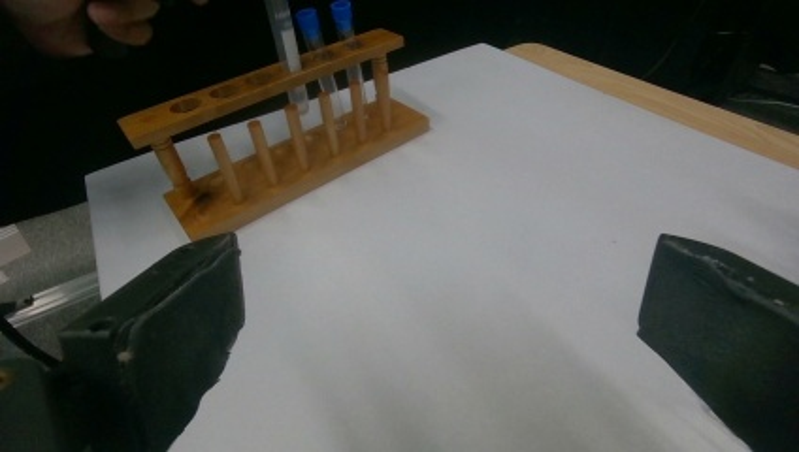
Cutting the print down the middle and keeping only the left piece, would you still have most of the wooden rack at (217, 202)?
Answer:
Yes.
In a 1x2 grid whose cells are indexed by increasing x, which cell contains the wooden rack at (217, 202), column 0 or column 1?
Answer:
Column 0.
